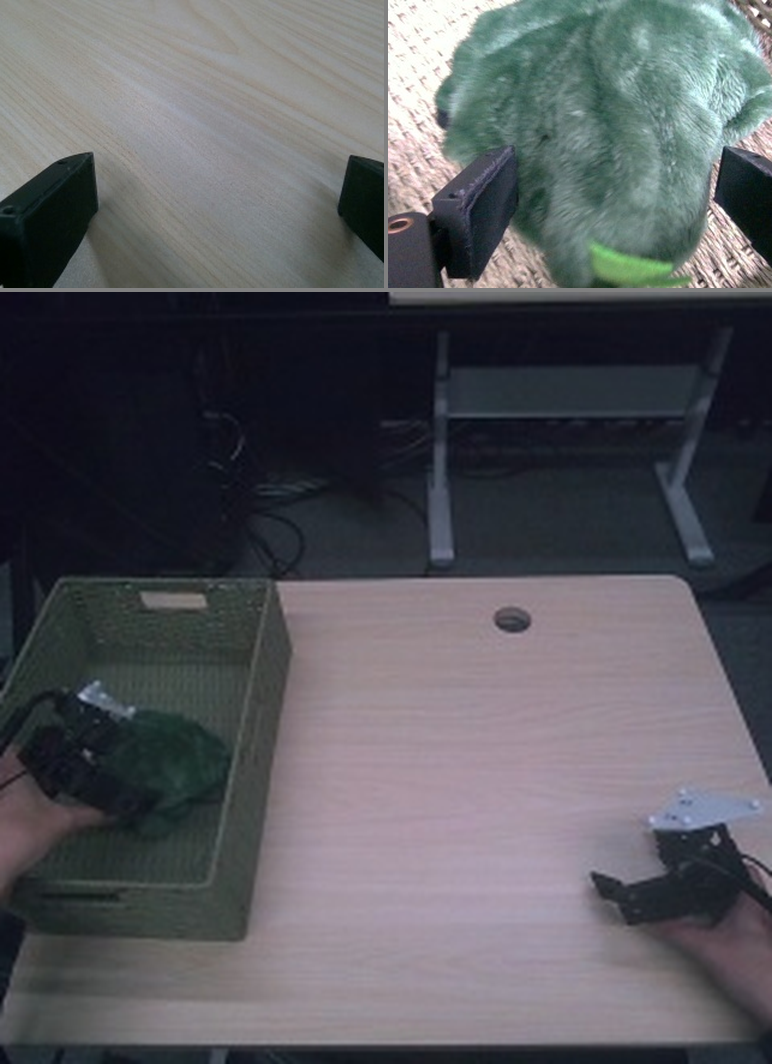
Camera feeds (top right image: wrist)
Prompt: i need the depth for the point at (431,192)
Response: Approximately 6.7 inches.

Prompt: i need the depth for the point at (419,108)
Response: Approximately 7.1 inches.

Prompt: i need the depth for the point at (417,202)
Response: Approximately 6.8 inches.

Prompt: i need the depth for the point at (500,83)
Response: Approximately 5.2 inches.

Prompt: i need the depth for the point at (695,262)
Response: Approximately 5.8 inches.

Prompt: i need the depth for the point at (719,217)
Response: Approximately 5.9 inches.

